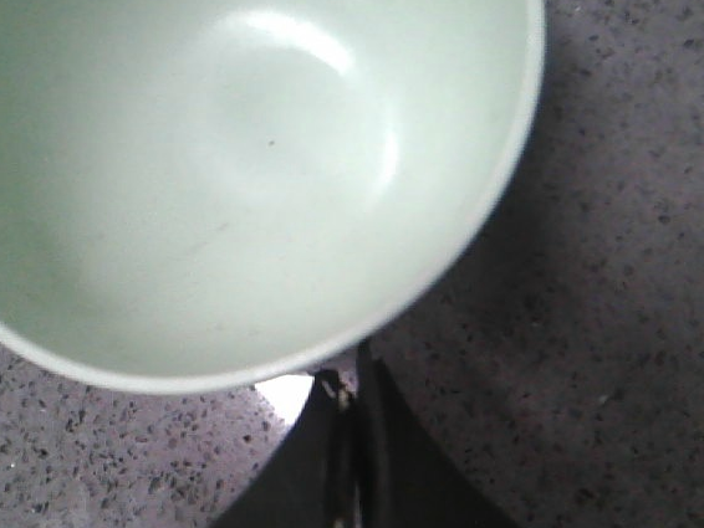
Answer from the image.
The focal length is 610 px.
Give the 3D distance separating pixel (373,3) and pixel (491,95). [cm] A rough figure will do.
5 cm
Give the 3D distance separating pixel (383,360) and pixel (297,231). [cm] A rough figure will do.
4 cm
Give the 3D distance separating pixel (29,177) and pixel (508,80). [cm] A rough figure will do.
11 cm
pixel (508,80) or pixel (689,349) nearer to camera
Pixel (508,80)
What's the range from the camera to pixel (383,360) (cm)? A rough figure will do.
16 cm
Pixel (297,231): more than 35 cm from the lens or not? True or false?
False
Which one is deeper in the image, pixel (491,95) or pixel (373,3)?
Pixel (373,3)
